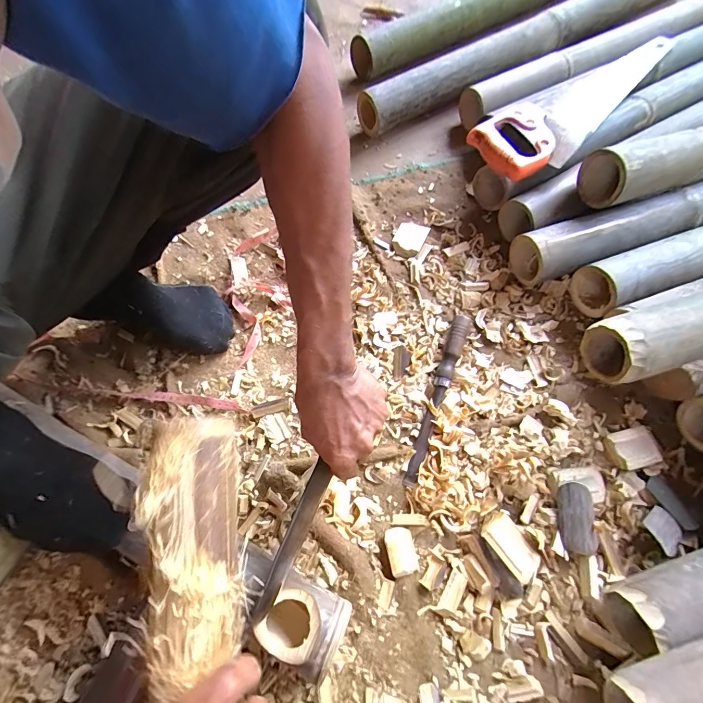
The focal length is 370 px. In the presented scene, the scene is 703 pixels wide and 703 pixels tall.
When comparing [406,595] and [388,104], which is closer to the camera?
[406,595]

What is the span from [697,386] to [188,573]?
566 millimetres

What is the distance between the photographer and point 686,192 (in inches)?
21.35

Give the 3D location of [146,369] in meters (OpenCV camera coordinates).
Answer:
(-0.295, 0.026, 0.528)

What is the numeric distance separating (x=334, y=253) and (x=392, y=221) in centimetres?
34.3

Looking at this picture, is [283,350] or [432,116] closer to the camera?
[283,350]

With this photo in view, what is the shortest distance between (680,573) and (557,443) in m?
0.161

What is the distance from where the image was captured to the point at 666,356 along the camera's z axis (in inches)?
13.51

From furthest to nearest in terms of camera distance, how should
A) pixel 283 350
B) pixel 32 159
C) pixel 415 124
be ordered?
pixel 415 124 > pixel 283 350 > pixel 32 159

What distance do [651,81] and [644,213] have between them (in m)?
0.333

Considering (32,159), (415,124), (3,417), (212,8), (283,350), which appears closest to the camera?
(212,8)

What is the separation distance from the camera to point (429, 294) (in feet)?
1.873

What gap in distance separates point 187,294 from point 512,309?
48.7 centimetres

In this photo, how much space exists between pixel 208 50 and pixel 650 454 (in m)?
0.603

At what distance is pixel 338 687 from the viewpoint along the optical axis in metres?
0.391

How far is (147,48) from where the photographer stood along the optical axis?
0.195 m

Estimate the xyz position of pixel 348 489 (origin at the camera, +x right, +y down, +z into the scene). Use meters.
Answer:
(-0.004, 0.175, 0.466)

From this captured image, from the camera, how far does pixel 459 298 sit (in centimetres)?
56.3

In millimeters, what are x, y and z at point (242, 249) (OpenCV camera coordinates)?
(-177, -166, 599)

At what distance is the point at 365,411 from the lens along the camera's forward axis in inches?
14.52

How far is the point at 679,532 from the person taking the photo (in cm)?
43.0

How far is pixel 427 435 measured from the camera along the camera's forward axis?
0.486 m

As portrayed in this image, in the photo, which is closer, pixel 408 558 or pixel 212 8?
pixel 212 8
